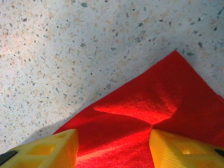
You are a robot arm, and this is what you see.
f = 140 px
| required lateral move for the red cloth at (147, 101) | right |
| Cam-frame fingertip up/down to face the red cloth at (147, 101) | up |
